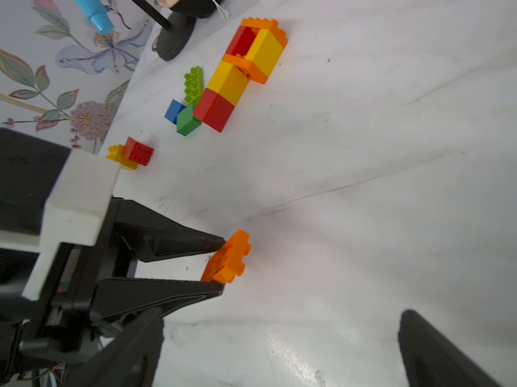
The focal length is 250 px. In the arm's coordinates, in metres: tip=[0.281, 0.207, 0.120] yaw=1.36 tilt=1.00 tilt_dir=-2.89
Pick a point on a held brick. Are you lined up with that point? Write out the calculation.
Held brick: at (227, 258)
Going straight down, the gripper lands at: (369, 314)
Gap right in the image ~ -0.070 m
Gap up in the image ~ 0.033 m
Image right, in the arm's axes = (cos(yaw), sin(yaw)) = (cos(1.36), sin(1.36)) = (0.209, 0.978)
Image up, in the arm's axes = (-sin(yaw), cos(yaw)) = (-0.978, 0.209)
Move = gap right * image right + gap up * image up = -0.070 * (0.209, 0.978) + 0.033 * (-0.978, 0.209) = (-0.047, -0.062) m
New position = tip + move = (0.281, 0.207) + (-0.047, -0.062) = (0.234, 0.145) m
Length of the move = sqrt((-0.047)**2 + (-0.062)**2) = 0.078 m
Lined up (within 0.02 m)? 0.078 >= 0.02, so no
